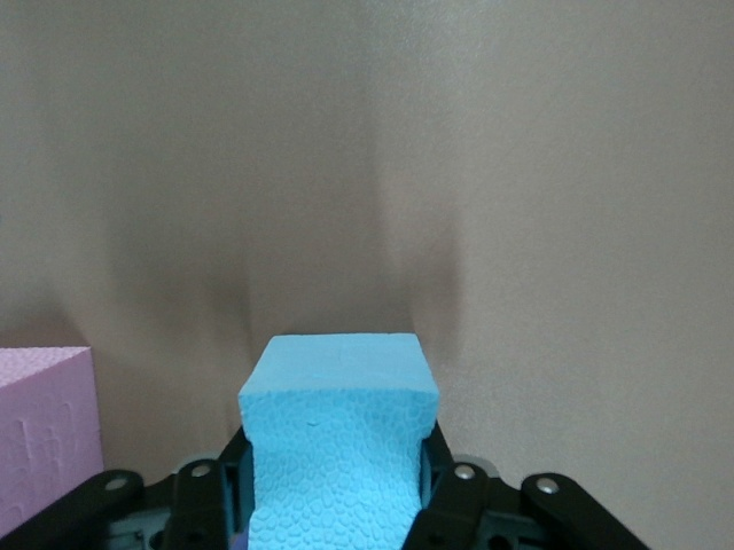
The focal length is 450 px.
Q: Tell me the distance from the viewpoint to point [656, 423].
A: Approximately 18.9 cm
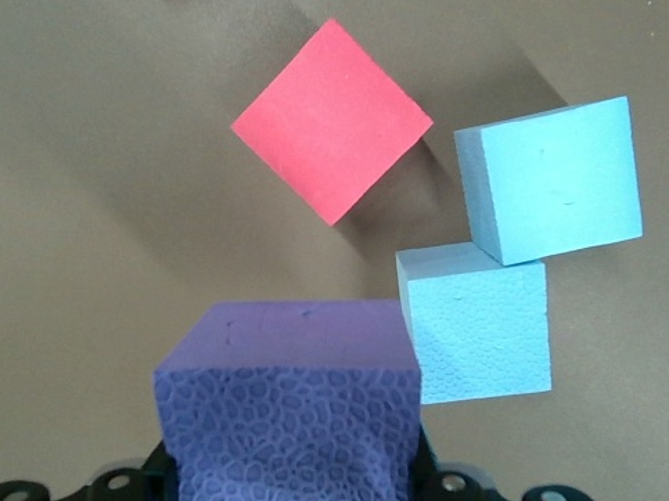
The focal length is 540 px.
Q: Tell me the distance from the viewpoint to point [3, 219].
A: Approximately 29.6 cm
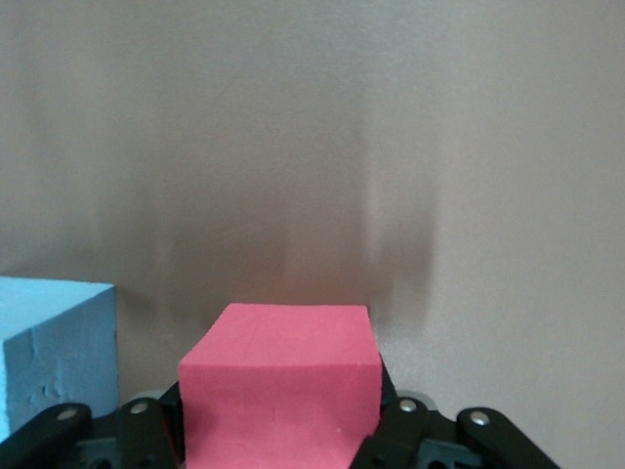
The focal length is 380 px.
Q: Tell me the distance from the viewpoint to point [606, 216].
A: Approximately 15.7 cm
